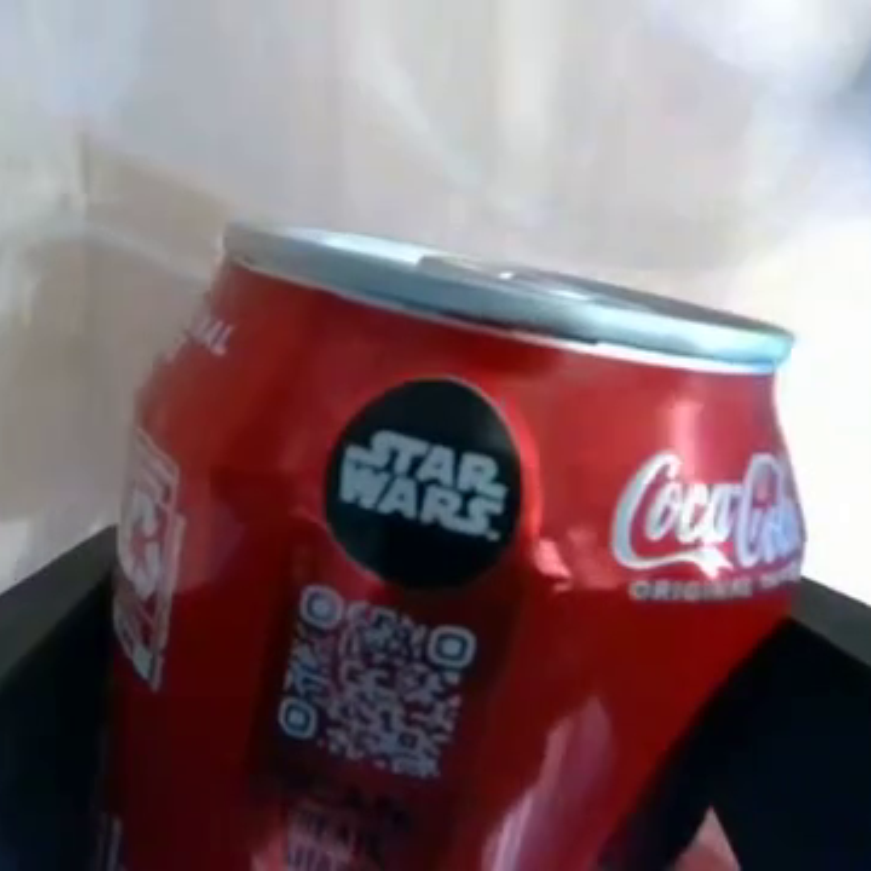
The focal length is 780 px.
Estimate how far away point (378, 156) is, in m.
0.154
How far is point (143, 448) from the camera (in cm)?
7.2
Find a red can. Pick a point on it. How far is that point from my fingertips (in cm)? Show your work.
Where the fingertips would meet: pixel (401, 570), depth ≈ 10.9 cm
Red can: pixel (463, 533), depth ≈ 6.0 cm
Forward = object depth - fingertip depth = 6.0 - 10.9 = -4.9 cm
Right of the fingertips ≈ 0.0 cm
Down from the fingertips ≈ -1.1 cm
Total distance = sqrt(forward^2 + right^2 + down^2) = sqrt((-4.9)^2 + 0.0^2 + (-1.1)^2) = 5.0 cm
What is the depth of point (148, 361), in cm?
15.2
